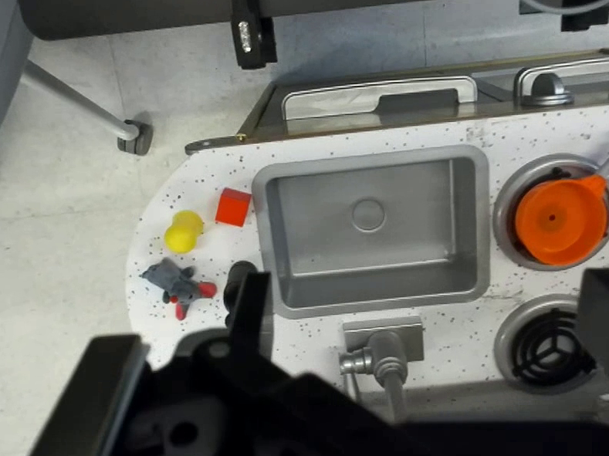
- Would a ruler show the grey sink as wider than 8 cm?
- Yes
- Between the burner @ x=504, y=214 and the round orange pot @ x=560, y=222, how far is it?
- 5.8 cm
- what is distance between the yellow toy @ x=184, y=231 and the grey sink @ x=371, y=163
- 21.4 cm
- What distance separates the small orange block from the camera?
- 57.7 cm
